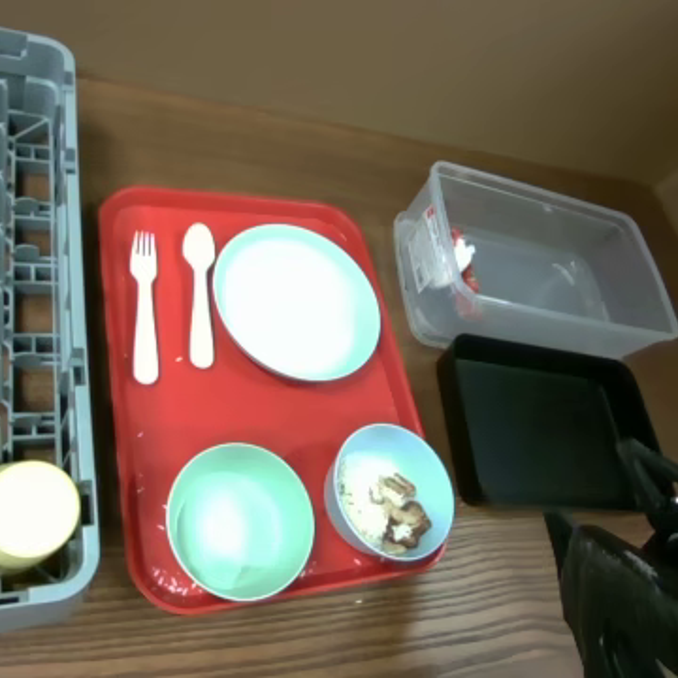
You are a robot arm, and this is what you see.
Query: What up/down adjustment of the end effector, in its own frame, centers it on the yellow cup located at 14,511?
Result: 17.5 centimetres down
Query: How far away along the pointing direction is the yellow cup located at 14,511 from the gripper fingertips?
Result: 20.6 centimetres
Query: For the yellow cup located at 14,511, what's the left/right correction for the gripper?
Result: 15.2 centimetres to the left
